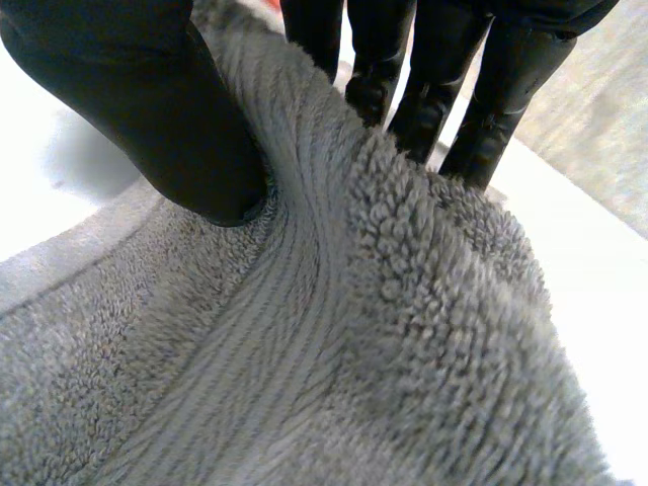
**Question:** What is the depth value of pixel 549,116 (cm)? A rough figure will do. Just the number.
**Answer:** 63

**Question:** For pixel 590,112 and pixel 647,359, how much farther from the camera is the first (cm)? A rough figure will do. Just the number.
**Answer:** 31

**Question:** the depth at pixel 597,262 (cm)? A rough figure will do. Just the number.
**Answer:** 39

**Question:** What's the z-distance of pixel 627,133 from the camera (cm)? A rough figure will do. Just the number.
**Answer:** 57

**Question:** I'd like to know the distance between pixel 549,116 and pixel 627,204. [cm] A rough figure will do. Just the number.
**Answer:** 17

**Question:** Find the distance between pixel 627,204 and the camera. [cm] A rough figure will do. Just the number.
**Answer:** 58

**Question:** Camera-to-pixel 619,282 range (cm)? A rough figure will do. Just the number.
**Answer:** 37

